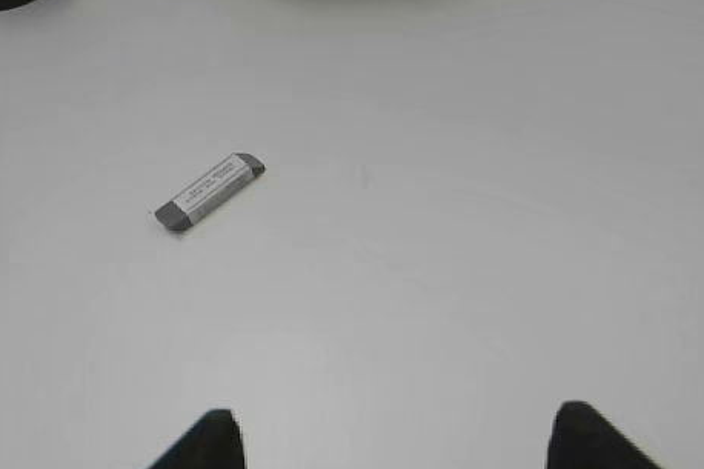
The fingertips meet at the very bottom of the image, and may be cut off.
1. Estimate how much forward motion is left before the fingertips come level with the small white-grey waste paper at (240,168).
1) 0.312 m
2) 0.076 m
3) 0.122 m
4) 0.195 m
1
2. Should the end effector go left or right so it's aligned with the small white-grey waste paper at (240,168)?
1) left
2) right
1
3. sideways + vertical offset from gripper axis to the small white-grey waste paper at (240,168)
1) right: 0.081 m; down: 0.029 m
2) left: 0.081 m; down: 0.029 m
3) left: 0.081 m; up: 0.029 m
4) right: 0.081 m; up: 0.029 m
2
